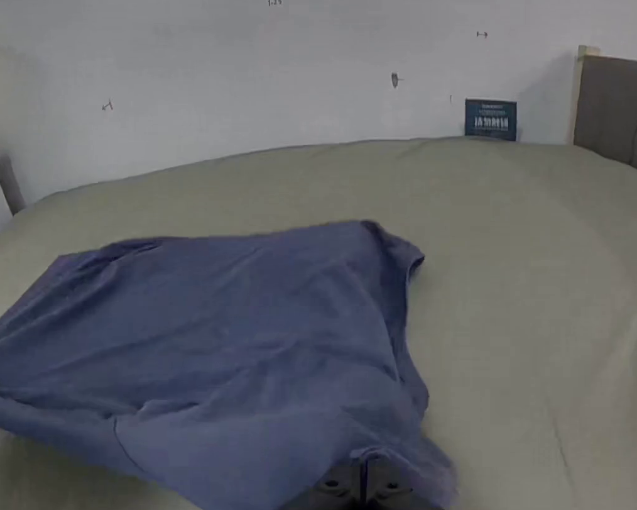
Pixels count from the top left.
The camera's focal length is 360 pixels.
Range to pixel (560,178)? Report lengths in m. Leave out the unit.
0.599
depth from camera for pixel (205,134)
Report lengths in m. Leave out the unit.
1.132
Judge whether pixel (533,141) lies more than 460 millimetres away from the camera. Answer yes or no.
Yes.
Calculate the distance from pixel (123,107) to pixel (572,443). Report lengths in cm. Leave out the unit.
142.5
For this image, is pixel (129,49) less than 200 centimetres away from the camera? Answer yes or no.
Yes.
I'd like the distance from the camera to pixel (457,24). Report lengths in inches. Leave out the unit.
35.1
